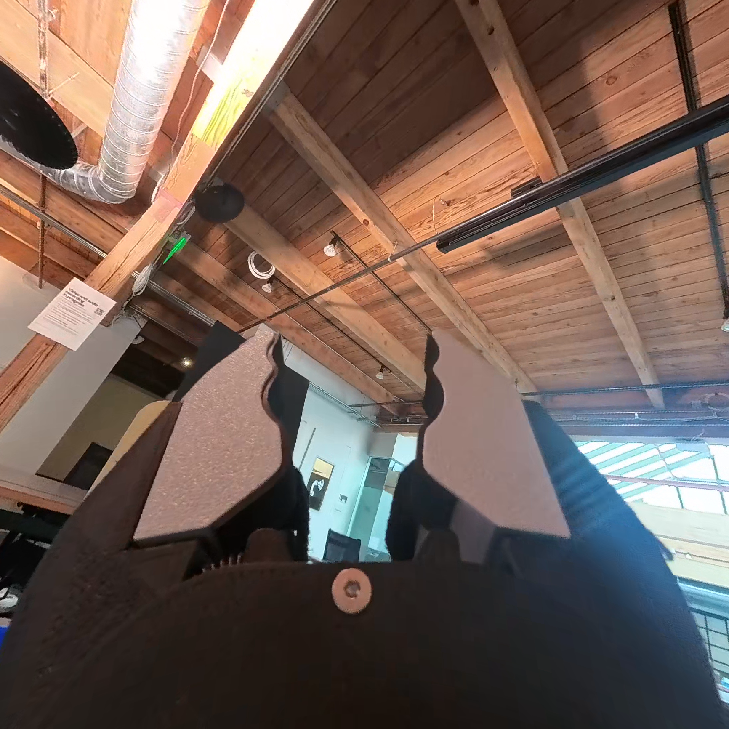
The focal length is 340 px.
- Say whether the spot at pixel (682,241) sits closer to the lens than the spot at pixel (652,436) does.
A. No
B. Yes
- B
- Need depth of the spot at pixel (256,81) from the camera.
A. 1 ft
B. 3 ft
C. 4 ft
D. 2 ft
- C
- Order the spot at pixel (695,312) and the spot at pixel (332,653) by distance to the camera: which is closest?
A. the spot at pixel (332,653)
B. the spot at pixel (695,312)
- A
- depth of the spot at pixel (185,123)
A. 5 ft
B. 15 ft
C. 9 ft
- C
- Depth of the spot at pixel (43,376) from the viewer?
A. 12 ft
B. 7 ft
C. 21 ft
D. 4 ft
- B
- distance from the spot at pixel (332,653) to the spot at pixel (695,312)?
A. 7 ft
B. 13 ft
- B
